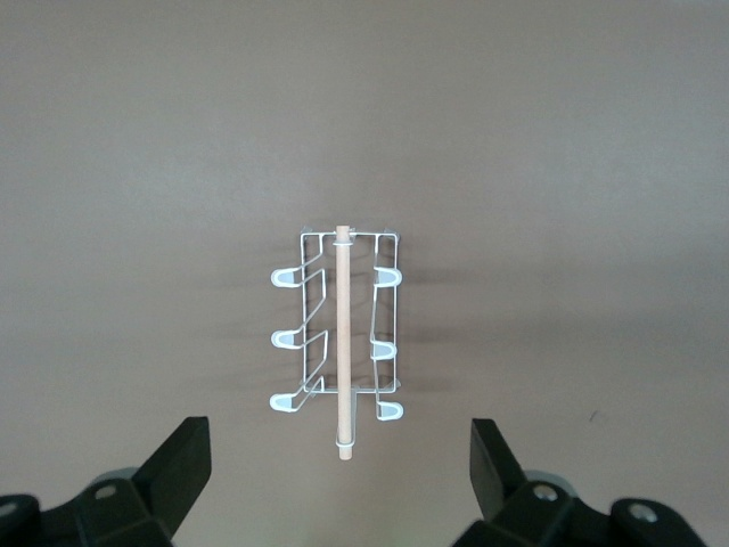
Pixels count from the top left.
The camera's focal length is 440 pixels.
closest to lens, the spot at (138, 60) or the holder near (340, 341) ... The holder near (340, 341).
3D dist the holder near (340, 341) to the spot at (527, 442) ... 38.1 cm.
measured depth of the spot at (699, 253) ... 61.8 cm.
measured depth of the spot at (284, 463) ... 66.3 cm.
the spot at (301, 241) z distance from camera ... 61.1 cm.
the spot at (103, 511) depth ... 9.7 cm.
